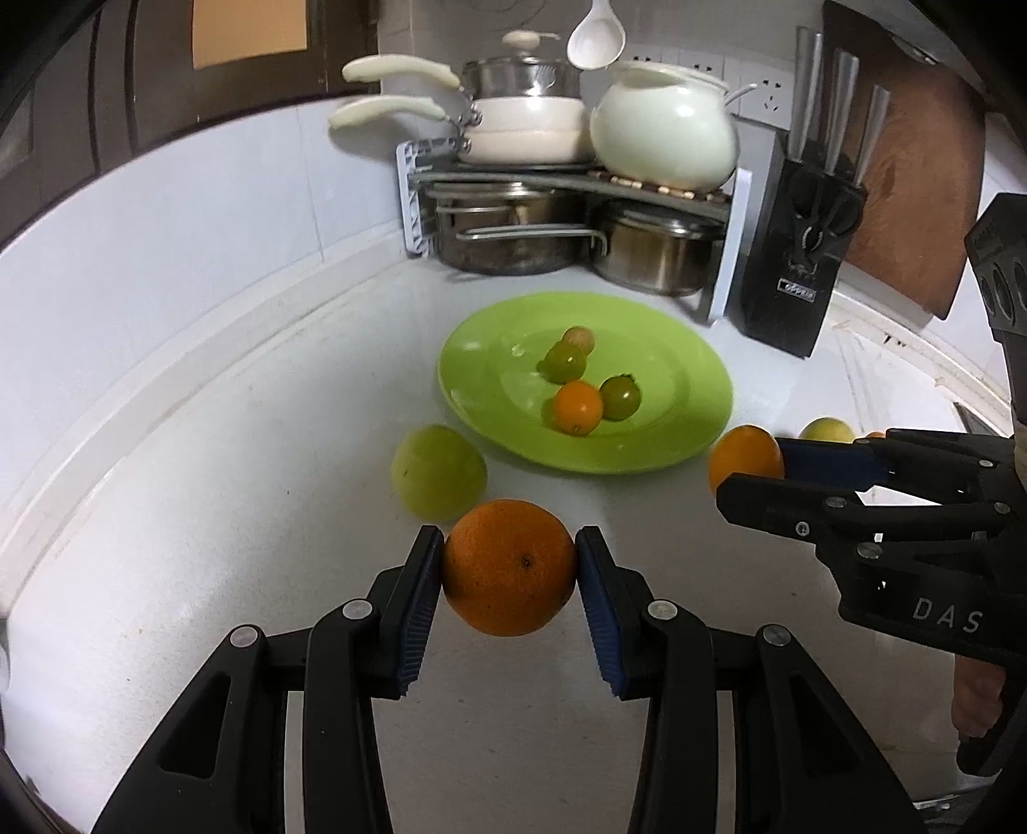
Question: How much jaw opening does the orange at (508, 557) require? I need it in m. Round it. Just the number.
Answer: 0.04

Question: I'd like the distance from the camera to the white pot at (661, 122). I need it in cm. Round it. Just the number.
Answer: 24

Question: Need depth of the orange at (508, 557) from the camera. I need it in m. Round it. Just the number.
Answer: 0.10

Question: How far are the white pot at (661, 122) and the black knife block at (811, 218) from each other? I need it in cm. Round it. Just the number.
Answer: 16

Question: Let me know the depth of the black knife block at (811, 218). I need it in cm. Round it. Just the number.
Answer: 23

